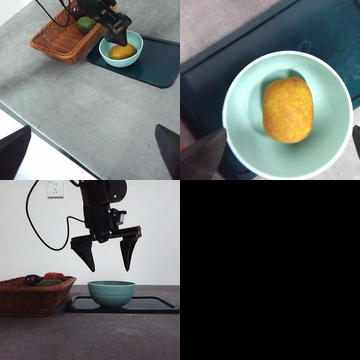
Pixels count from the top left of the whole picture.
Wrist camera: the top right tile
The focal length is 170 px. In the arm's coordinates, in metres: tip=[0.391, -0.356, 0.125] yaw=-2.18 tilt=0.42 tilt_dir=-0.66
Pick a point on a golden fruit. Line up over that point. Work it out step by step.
Golden fruit: pixel (288, 109)
Spot straight below the gripper: (290, 123)
Error right in the picture ≈ -0.002 m
Error up in the picture ≈ 0.013 m
Picture right, in the arm's axes = (cos(yaw), sin(yaw)) = (cos(-2.18), sin(-2.18)) = (-0.572, -0.820)
Picture up, in the arm's axes = (-sin(yaw), cos(yaw)) = (0.820, -0.572)
Move = error right × picture right + error up × picture up = -0.002 × (-0.572, -0.820) + 0.013 × (0.820, -0.572) = (0.012, -0.006) m
Goal = tip + move = (0.391, -0.356) + (0.012, -0.006) = (0.403, -0.362) m
Length of the move = √(0.012² + (-0.006)²) = 0.013 m
Already lined up (within 0.02 m)? 0.013 < 0.02, so yes
